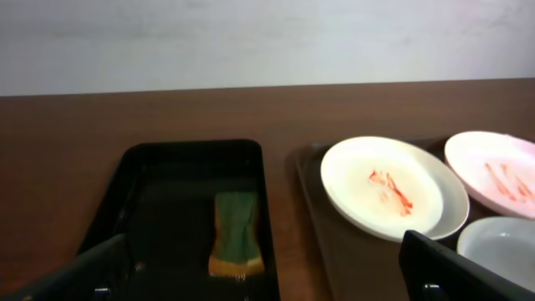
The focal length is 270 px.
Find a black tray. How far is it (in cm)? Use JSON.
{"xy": [171, 176], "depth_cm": 38.8}
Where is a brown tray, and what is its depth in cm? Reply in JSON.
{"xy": [364, 277], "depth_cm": 28.3}
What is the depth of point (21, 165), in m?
0.399
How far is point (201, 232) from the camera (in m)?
0.317
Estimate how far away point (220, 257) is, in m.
0.268
